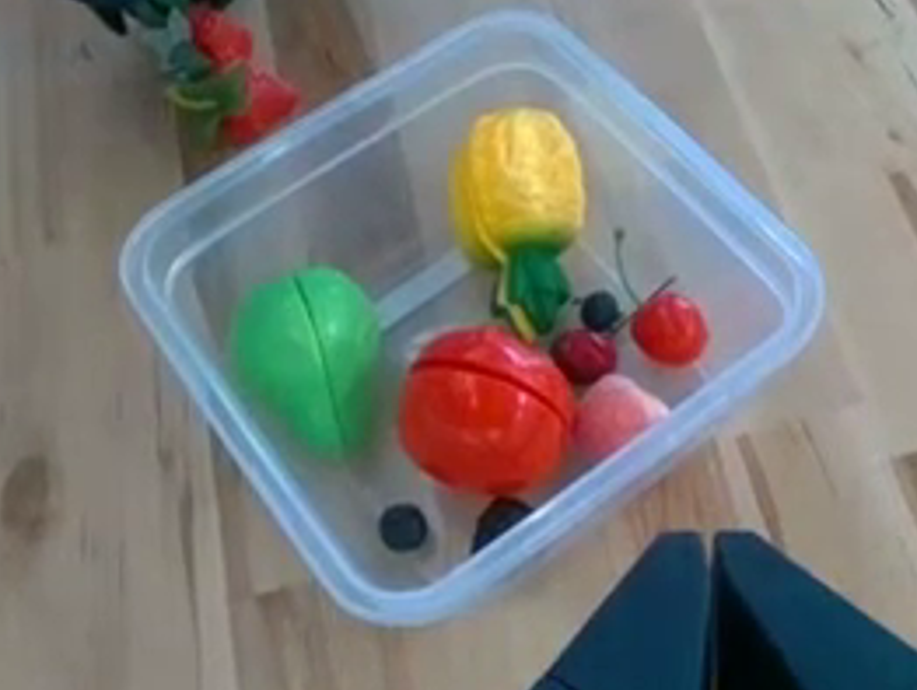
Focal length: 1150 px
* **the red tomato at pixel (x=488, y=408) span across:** 56 mm
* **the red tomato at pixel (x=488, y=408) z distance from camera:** 349 mm
